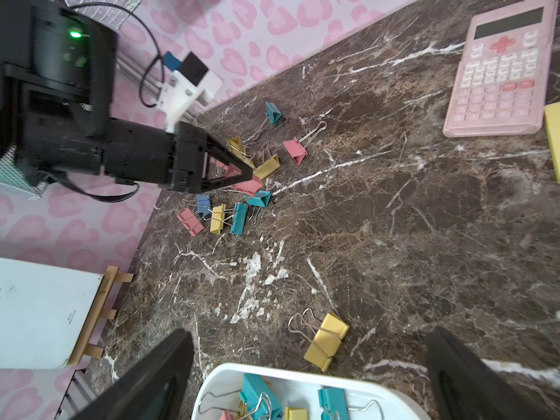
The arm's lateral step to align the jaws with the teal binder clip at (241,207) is 116 millimeters left.
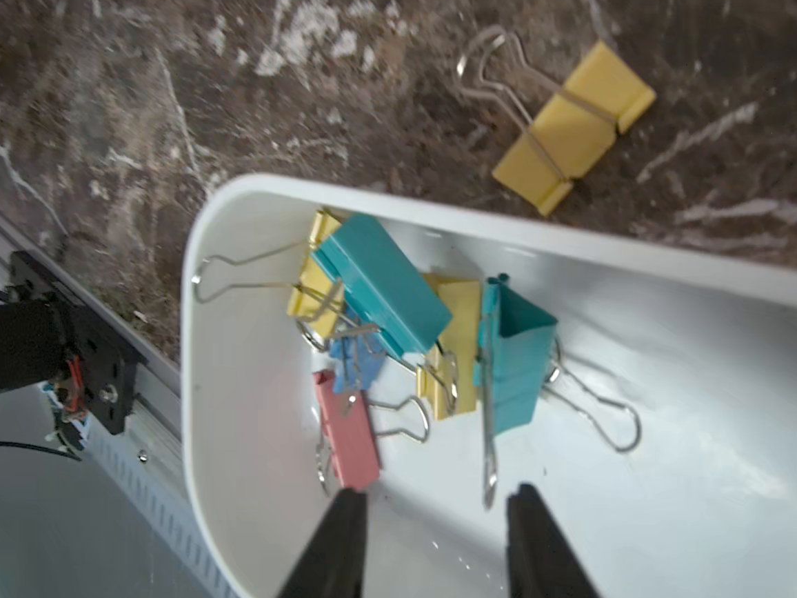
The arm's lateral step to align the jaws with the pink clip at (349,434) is 39 millimeters left.
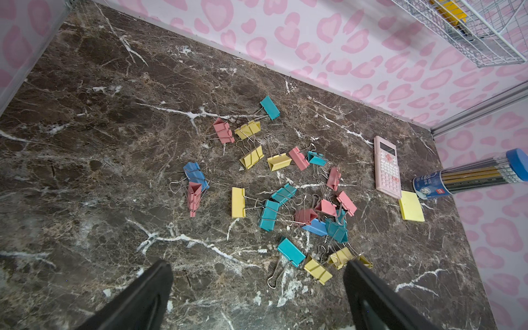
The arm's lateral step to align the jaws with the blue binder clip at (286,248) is 55 millimeters right.
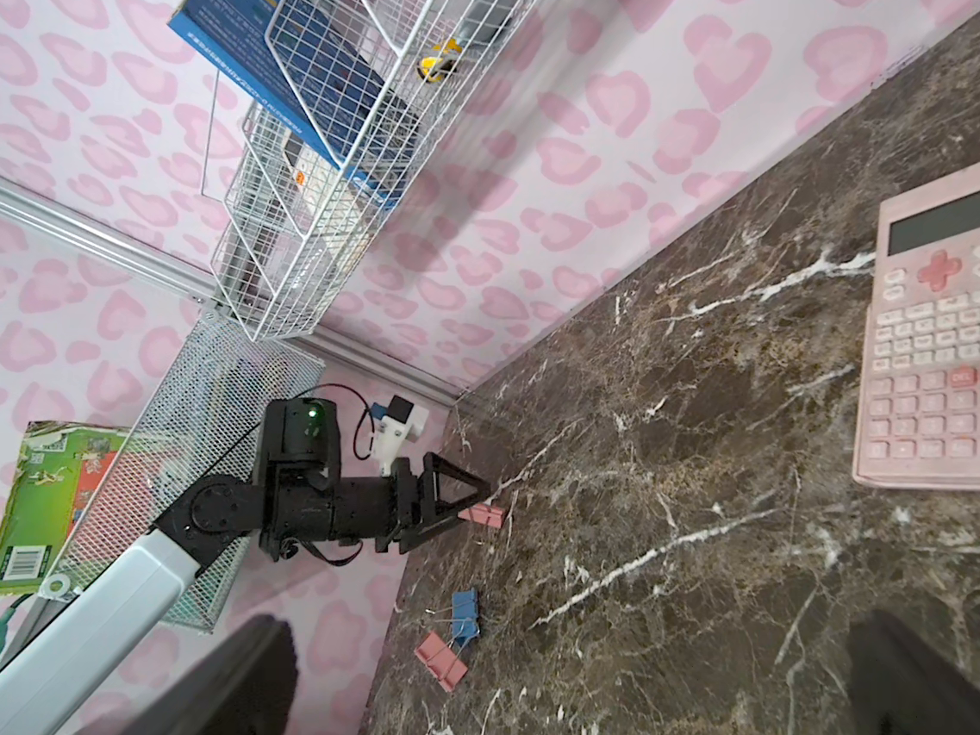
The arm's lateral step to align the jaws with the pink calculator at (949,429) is 176 millimeters right.
